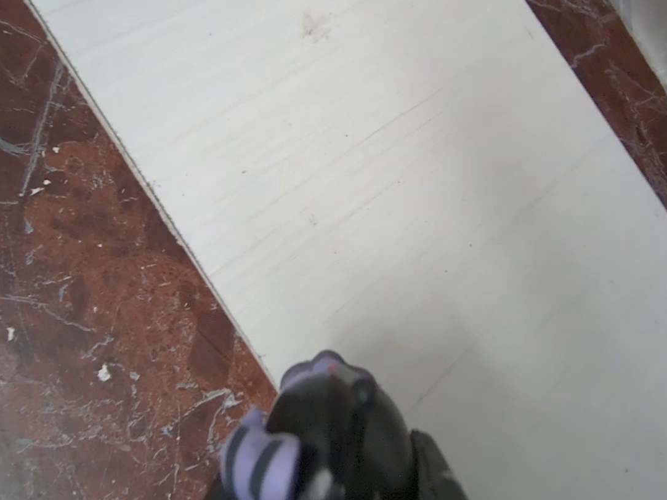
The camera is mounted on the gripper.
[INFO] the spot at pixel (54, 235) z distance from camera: 7.6 in
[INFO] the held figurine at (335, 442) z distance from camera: 3.0 in
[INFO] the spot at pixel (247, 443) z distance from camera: 3.0 in
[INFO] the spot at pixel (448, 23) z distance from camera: 7.5 in
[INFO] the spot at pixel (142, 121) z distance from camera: 5.8 in
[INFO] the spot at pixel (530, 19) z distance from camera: 8.0 in
